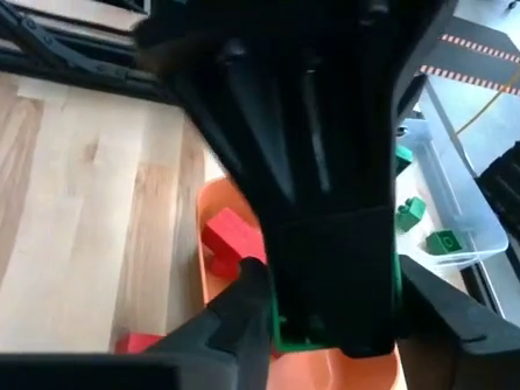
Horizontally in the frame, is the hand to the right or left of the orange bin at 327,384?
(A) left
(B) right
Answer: (A)
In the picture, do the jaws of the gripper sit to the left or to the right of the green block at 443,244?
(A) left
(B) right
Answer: (A)
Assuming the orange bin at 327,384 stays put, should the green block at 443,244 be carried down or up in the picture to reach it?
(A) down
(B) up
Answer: (A)
